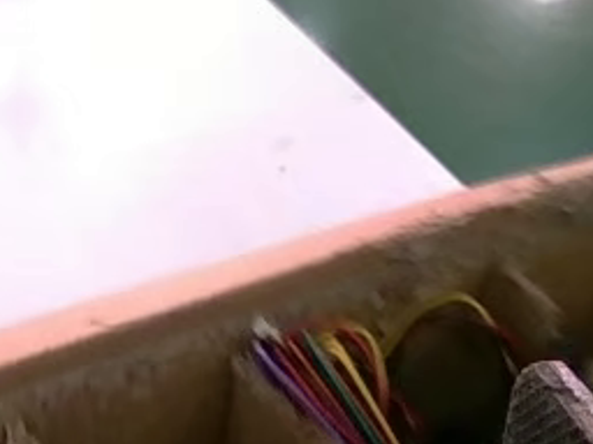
Prompt: Looking at this photo, what's the depth of the surface at (561, 243)?
Response: Estimated at 36.9 centimeters.

Prompt: Find how much deeper the surface at (538, 283) is than the surface at (195, 345) in this image.
Response: About 5.9 centimeters further away.

Prompt: What is the distance between the camera and the surface at (390, 364)?
Response: It's about 34.2 centimeters away.

Prompt: How far into the scene is the surface at (438, 380), counting from the camera?
Response: Close to 35.1 centimeters.

Prompt: Q: distance between the surface at (195, 345) and the surface at (538, 283)?
Response: It's about 12.8 centimeters.

Prompt: Please tell me the depth of the surface at (387, 315) as seen from the camera.
Response: 34.0 centimeters, roughly.

Prompt: Compute the depth of the surface at (211, 334) in camera coordinates.
Response: That's 31.2 centimeters.

